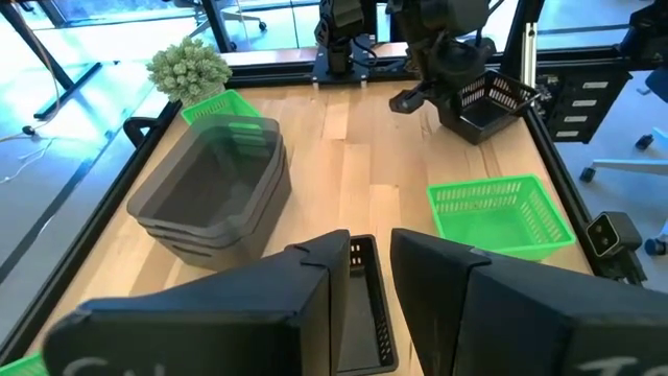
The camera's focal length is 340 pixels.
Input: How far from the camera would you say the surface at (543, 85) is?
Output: Roughly 75.9 cm from the viewpoint.
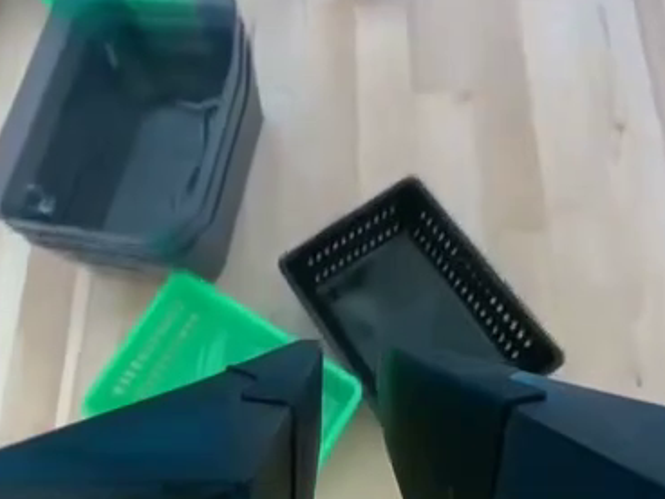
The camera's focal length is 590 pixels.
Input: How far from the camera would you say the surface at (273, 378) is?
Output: Roughly 7.4 cm from the viewpoint.
